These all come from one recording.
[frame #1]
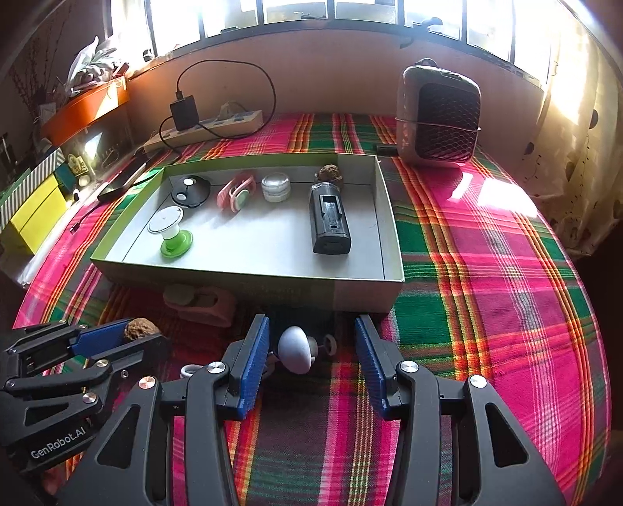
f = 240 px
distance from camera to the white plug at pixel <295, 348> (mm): 110
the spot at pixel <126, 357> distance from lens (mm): 91
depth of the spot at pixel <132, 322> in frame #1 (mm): 116
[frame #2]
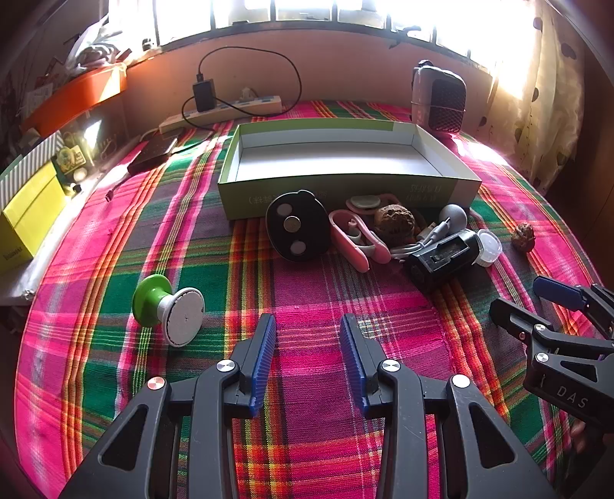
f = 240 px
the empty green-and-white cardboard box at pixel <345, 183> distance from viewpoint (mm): 167
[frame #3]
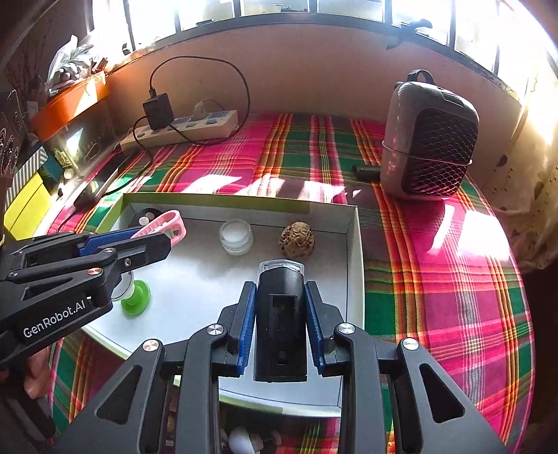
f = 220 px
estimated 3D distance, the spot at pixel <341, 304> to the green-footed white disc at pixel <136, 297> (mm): 163
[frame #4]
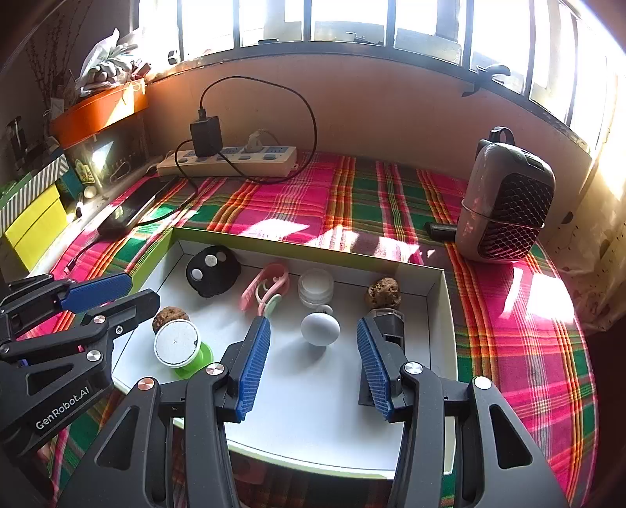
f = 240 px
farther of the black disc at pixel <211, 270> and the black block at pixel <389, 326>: black disc
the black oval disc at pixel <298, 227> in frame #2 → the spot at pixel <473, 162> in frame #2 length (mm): 336
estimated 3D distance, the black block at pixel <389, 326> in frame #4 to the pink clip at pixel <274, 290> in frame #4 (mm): 85
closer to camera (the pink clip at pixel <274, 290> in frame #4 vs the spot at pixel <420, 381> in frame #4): spot at pixel <420, 381> in frame #4
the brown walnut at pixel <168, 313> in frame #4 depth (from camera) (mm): 148
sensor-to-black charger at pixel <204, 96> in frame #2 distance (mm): 351
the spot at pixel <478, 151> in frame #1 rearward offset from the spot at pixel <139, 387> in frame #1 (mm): 274
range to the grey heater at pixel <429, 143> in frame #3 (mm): 150
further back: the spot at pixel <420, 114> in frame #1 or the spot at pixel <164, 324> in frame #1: spot at pixel <420, 114> in frame #1
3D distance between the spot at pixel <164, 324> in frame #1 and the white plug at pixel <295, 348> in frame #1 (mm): 102
